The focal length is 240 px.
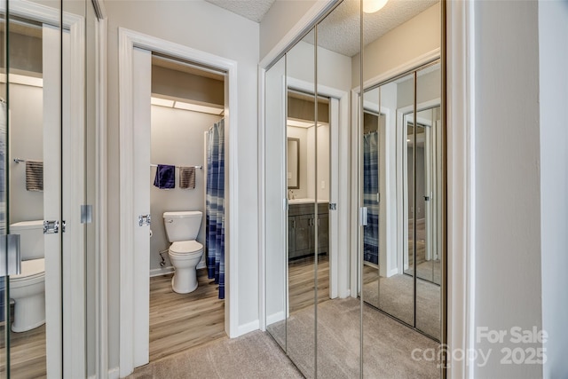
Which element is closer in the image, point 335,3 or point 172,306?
point 335,3

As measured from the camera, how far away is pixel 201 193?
357 cm

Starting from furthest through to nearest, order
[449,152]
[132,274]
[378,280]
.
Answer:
[132,274]
[378,280]
[449,152]

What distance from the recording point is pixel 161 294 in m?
2.73

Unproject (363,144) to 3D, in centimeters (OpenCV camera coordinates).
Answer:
(42, -24, 124)

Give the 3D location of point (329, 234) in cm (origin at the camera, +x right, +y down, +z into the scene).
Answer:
(30, 30, 155)

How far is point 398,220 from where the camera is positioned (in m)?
1.16

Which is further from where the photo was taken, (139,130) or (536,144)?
(139,130)

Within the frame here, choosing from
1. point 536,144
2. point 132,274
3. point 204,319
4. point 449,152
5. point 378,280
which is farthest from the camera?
point 204,319

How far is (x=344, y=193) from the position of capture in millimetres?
1401

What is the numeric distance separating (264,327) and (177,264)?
1275 mm

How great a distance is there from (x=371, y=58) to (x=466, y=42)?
49 cm

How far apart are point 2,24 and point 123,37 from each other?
1.01m

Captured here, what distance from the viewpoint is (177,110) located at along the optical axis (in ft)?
11.2

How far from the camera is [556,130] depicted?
65cm

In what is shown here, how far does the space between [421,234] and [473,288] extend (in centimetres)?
30

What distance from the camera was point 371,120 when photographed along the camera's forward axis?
3.95 feet

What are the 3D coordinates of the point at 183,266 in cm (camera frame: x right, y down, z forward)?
(-115, 88, 270)

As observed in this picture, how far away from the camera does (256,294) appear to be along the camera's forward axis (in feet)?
6.81

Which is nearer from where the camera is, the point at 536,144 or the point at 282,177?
the point at 536,144

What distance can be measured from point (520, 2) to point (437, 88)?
0.29 m

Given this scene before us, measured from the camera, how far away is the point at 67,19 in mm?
1087

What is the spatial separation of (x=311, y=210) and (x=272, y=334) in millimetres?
1128
